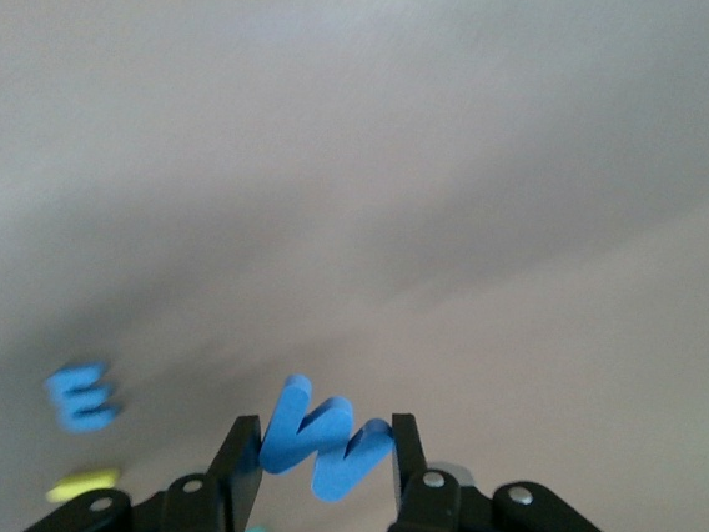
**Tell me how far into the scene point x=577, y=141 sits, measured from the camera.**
From where the picture was taken, point x=577, y=141 is about 255 millimetres away.

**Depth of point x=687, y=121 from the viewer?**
The photo places point x=687, y=121 at a depth of 259 millimetres.

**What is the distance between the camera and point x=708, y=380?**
In this image, the depth of point x=708, y=380 is roughly 321 millimetres.

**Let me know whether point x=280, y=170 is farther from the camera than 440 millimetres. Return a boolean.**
False

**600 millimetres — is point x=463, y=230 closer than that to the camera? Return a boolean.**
True

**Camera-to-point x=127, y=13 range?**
The estimated depth of point x=127, y=13 from the camera is 210 millimetres.

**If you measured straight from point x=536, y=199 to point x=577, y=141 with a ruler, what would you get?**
As the crow flies, point x=536, y=199 to point x=577, y=141 is 36 millimetres.

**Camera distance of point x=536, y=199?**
The distance between the lens and point x=536, y=199 is 262 millimetres.

